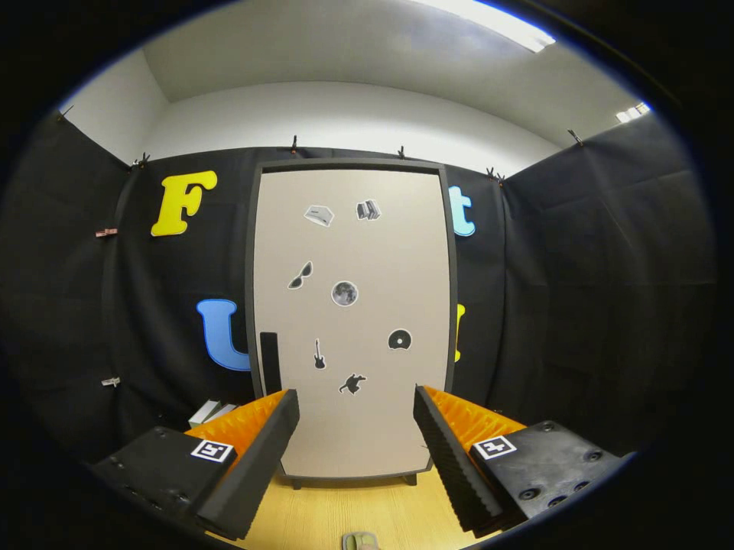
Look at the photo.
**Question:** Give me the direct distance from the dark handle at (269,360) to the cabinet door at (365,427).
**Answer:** roughly 0.236 metres

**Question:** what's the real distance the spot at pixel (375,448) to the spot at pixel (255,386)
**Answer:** roughly 0.281 metres

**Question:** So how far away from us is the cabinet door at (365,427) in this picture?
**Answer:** roughly 0.394 metres

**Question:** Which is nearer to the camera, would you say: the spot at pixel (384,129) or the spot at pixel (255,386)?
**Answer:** the spot at pixel (255,386)

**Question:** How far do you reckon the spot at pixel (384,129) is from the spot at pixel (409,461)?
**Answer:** roughly 1.715 metres

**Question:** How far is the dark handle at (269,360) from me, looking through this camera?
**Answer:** roughly 0.386 metres

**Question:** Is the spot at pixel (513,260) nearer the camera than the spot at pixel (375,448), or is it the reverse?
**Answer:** the spot at pixel (375,448)

